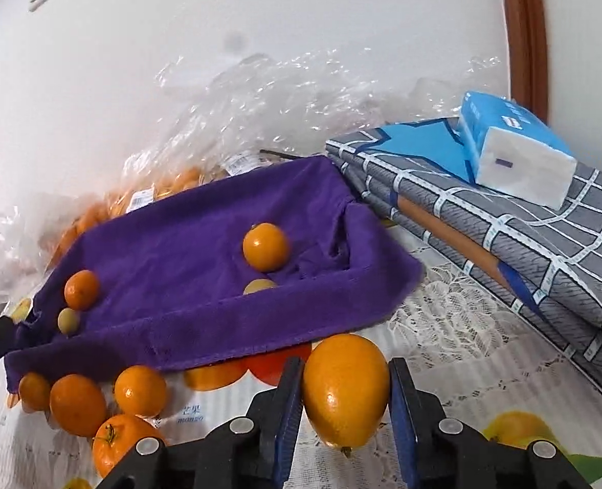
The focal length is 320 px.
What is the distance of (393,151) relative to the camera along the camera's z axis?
0.274m

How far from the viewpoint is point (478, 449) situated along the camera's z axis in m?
0.053

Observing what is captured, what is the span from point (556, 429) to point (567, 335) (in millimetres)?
49

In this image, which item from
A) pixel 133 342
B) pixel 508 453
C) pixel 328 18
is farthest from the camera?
pixel 328 18

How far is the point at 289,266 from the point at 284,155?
0.633ft

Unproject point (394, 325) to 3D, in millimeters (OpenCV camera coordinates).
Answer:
(53, 45, 168)

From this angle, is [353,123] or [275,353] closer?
[275,353]

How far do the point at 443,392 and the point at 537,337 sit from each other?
6.6 centimetres

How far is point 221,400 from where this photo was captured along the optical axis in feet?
0.505

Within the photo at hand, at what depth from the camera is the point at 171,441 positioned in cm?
13.7

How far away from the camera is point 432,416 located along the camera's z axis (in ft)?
0.230

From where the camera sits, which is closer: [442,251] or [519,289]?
[519,289]

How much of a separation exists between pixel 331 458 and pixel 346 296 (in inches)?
3.21

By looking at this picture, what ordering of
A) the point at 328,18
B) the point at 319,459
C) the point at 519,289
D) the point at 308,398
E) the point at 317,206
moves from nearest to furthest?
the point at 308,398 → the point at 319,459 → the point at 519,289 → the point at 317,206 → the point at 328,18

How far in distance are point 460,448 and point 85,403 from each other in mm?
194

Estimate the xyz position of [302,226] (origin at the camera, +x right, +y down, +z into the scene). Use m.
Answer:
(0.001, -0.015, 0.266)

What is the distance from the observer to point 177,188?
0.391 meters

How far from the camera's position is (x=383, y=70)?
17.01 inches

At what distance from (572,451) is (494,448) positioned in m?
0.080

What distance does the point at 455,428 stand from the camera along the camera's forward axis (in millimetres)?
62

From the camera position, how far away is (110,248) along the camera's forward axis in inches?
13.11

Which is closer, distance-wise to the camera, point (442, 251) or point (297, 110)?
point (442, 251)

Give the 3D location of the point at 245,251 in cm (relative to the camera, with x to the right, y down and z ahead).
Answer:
(-3.9, 0.4, 21.9)
